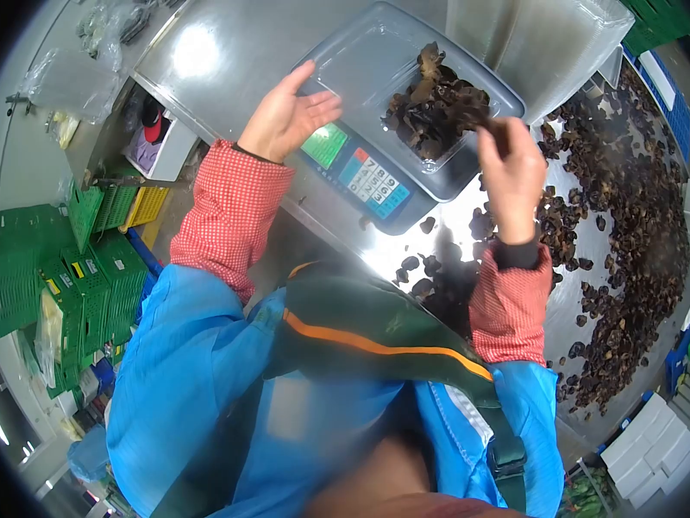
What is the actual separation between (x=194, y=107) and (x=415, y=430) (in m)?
0.723

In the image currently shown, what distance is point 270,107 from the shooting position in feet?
0.788

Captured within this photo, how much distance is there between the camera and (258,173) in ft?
0.800

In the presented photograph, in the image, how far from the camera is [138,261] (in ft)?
3.926

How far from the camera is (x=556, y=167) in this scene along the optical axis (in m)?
0.415

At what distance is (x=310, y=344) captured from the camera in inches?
8.44

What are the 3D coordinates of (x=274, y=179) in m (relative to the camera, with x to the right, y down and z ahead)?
(-0.075, -0.083, 0.263)

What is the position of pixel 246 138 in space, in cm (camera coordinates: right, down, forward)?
(-10.5, -12.6, 24.6)

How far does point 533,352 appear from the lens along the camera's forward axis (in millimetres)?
259

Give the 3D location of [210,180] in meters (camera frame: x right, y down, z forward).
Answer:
(-0.138, -0.078, 0.237)

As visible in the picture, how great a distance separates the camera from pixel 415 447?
144 mm

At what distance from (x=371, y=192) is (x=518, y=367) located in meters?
0.348

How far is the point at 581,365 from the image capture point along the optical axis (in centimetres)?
46.5

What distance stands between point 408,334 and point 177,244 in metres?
0.280

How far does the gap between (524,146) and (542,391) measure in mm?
271

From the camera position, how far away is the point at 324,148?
0.431 m

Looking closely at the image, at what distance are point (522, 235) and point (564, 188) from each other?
370mm
